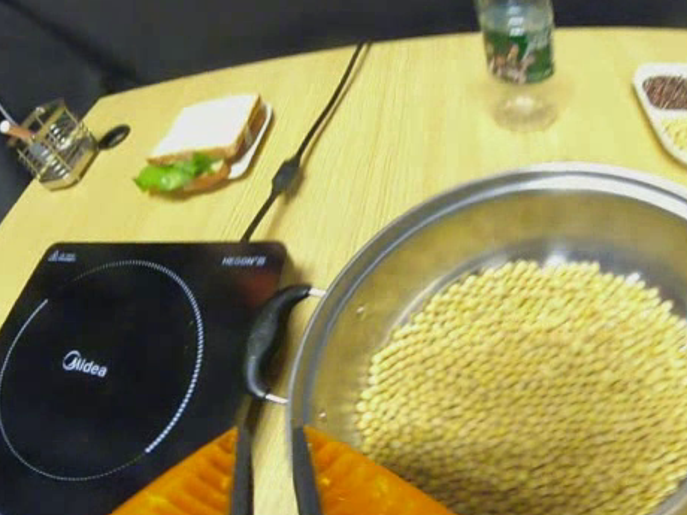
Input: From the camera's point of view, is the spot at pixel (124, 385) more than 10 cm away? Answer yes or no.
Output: Yes
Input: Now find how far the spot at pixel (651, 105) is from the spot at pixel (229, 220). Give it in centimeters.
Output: I get 42.6 cm.
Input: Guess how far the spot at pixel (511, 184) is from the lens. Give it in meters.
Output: About 0.277 m.
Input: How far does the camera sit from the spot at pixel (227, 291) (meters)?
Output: About 0.305 m.
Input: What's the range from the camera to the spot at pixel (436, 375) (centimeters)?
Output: Its depth is about 28.0 cm.
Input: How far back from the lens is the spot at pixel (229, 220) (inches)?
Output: It's roughly 17.2 in from the lens.
